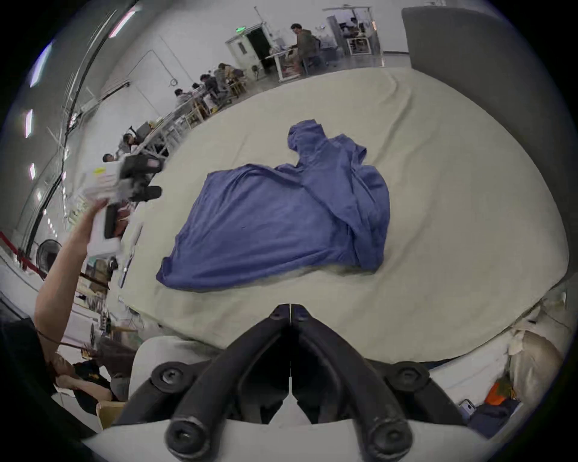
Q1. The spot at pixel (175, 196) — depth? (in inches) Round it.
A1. 23 inches

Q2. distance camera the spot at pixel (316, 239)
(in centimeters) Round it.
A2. 27 centimeters

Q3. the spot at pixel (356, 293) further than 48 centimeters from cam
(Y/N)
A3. N

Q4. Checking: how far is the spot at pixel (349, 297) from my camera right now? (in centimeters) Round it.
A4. 22 centimeters

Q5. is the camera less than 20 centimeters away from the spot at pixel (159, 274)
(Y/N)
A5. N

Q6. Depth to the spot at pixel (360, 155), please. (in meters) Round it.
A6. 0.32 meters

